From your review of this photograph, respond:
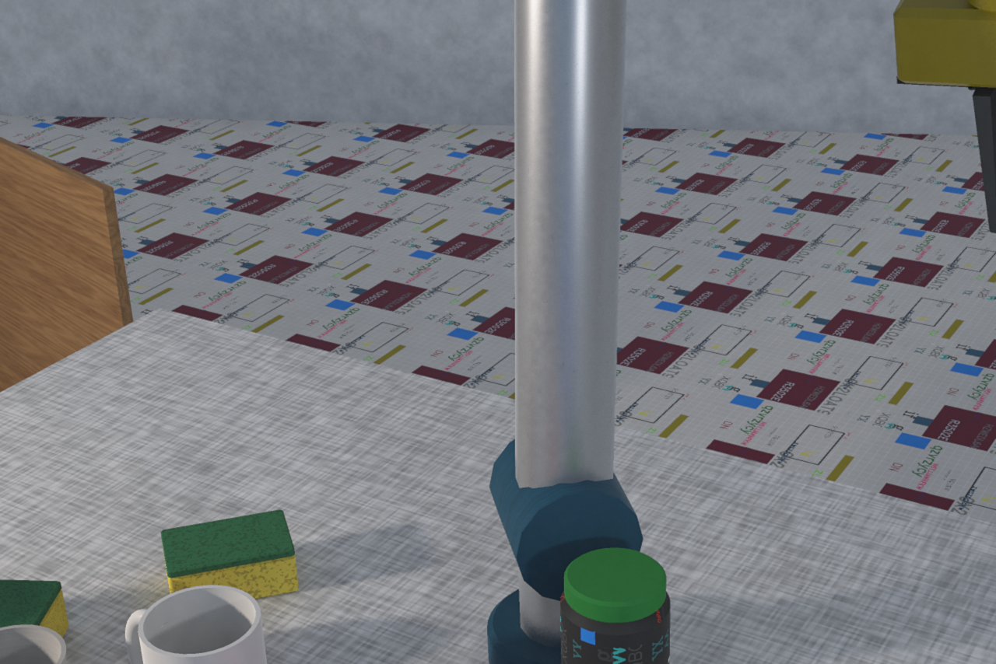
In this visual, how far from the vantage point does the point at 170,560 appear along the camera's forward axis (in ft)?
3.75

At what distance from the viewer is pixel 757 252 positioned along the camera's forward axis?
133.79 inches

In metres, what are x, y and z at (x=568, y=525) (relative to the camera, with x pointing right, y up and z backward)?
(0.044, -0.122, -0.980)

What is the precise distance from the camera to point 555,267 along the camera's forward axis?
3.024 feet

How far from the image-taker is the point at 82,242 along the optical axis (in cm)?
188.4

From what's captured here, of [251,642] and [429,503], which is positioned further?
[429,503]

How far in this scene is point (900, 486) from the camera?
98.49 inches

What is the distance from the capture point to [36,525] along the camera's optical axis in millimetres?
1266

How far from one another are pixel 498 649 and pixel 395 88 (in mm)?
3367

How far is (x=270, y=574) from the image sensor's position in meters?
1.16

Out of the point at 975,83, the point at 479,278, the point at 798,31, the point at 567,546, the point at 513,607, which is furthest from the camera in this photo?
the point at 798,31

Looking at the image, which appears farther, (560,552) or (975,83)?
(560,552)

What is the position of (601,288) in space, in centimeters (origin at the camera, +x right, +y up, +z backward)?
(6.2, 2.6, -93.4)

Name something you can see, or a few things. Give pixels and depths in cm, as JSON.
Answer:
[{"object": "sponge", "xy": [233, 554], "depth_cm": 114.8}]

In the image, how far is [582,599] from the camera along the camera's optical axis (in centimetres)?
91.6

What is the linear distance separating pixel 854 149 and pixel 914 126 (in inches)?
8.22

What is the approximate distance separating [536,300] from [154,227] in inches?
112.61

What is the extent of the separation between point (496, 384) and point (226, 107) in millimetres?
1850
